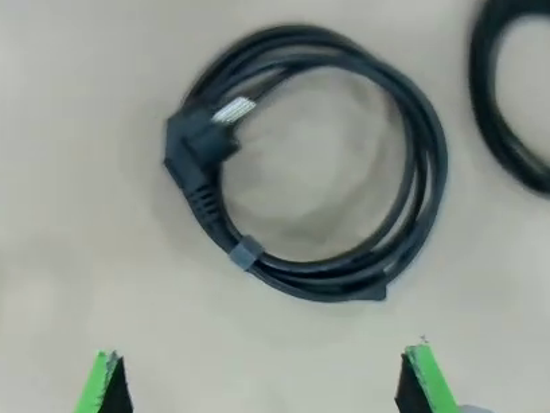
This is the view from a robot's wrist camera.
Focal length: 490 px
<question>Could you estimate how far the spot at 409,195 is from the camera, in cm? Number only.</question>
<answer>28.5</answer>
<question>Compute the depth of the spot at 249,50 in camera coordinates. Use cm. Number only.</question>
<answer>27.1</answer>
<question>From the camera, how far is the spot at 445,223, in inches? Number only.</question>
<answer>12.1</answer>
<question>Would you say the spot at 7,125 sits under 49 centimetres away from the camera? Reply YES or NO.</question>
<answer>YES</answer>
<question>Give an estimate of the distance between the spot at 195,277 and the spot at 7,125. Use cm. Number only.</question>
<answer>15.1</answer>
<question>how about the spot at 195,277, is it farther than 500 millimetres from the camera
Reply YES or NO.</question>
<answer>NO</answer>
